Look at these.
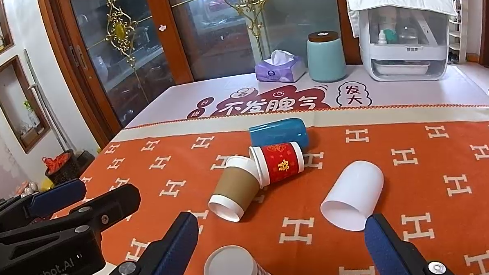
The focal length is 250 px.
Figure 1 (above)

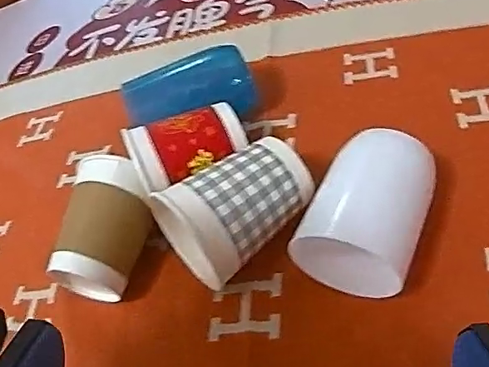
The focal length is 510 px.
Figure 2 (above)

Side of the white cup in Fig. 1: right.
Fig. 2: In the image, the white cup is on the right.
